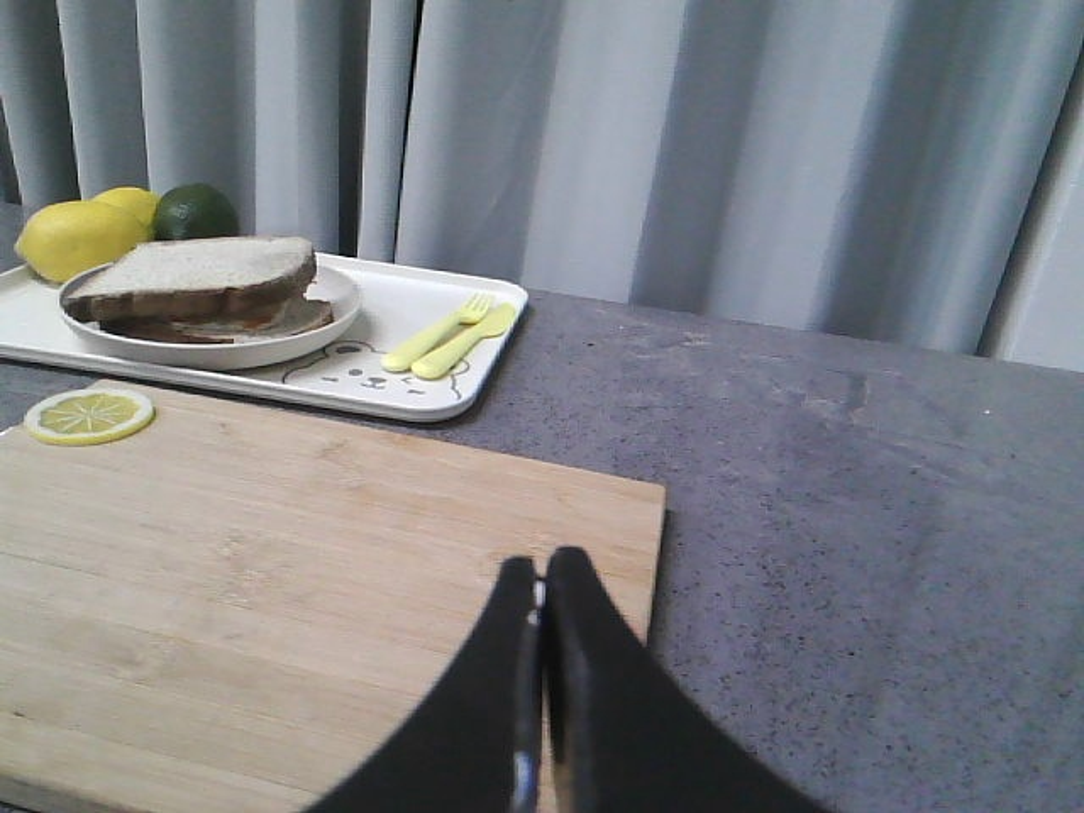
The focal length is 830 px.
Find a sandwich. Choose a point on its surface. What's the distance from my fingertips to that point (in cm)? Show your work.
Where the fingertips would meet: pixel (558, 615), depth ≈ 11.7 cm
Sandwich: pixel (221, 288), depth ≈ 52.8 cm
Ahead = object depth − fingertip depth = 52.8 − 11.7 = 41.1 cm
Right of the fingertips ≈ -20.2 cm
Down from the fingertips ≈ -9.4 cm
Distance = √(ahead² + right² + down²) = √(41.1² + (-20.2)² + (-9.4)²) = 46.8 cm
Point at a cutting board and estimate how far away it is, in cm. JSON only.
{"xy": [243, 585], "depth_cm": 33.4}
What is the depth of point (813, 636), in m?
0.364
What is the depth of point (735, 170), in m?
0.718
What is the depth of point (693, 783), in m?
0.062
